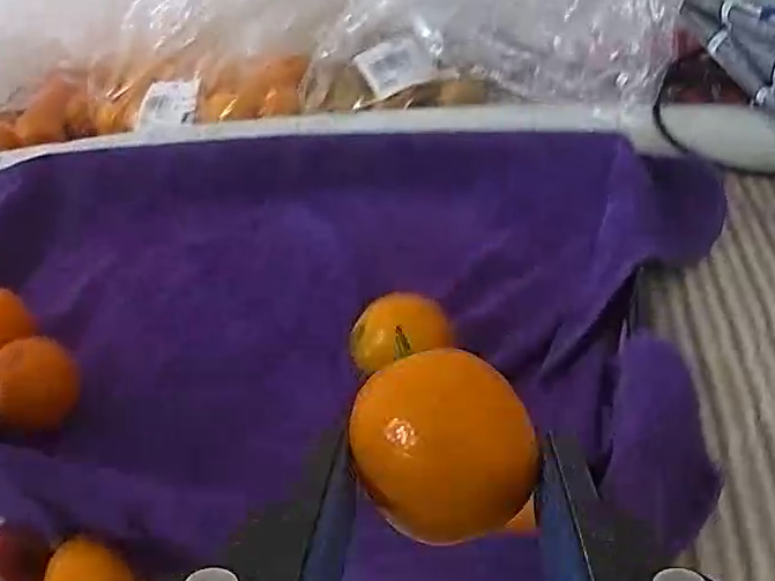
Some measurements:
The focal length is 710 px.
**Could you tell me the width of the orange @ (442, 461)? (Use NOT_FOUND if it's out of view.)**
Just about 3.0 centimeters.

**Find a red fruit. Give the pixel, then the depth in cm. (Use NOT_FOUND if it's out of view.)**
(17, 557), 18.9 centimeters

